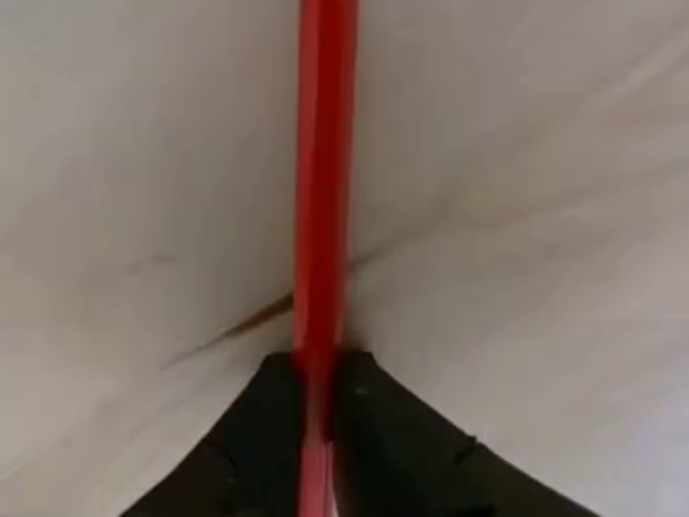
> How far back from the lens is the red pencil near [323, 114]?
1. 0.022 meters
2. 0.087 meters
3. 0.044 meters
2.
> As seen in the photo, which lies farther from the camera: the spot at [599, 74] or the spot at [285, 505]?
1. the spot at [285, 505]
2. the spot at [599, 74]
2.
> What's the depth of the spot at [61, 95] in this frame?
1. 0.048 meters
2. 0.027 meters
3. 0.151 meters
4. 0.085 meters
4.
> Range to the spot at [428, 116]?
1. 0.427 meters
2. 0.090 meters
3. 0.254 meters
4. 0.151 meters
2.
> What depth would a depth sensor at the camera report for the spot at [308, 111]?
1. 0.127 meters
2. 0.041 meters
3. 0.060 meters
4. 0.087 meters
4.
